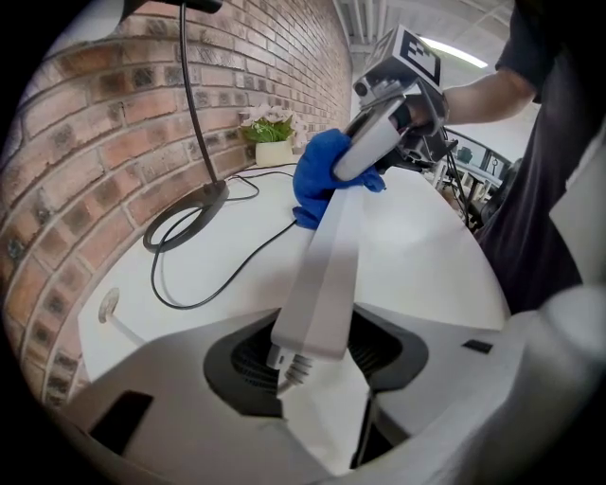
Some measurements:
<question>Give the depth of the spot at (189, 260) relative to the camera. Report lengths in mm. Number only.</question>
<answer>144</answer>
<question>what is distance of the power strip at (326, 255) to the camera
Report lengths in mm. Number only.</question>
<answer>105</answer>
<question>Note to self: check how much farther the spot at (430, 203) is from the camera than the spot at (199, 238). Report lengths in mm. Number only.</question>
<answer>85</answer>
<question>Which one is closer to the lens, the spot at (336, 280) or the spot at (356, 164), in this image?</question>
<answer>spot at (336, 280)</answer>
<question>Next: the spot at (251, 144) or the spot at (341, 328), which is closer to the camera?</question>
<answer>spot at (341, 328)</answer>
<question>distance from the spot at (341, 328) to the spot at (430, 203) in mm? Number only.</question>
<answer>327</answer>
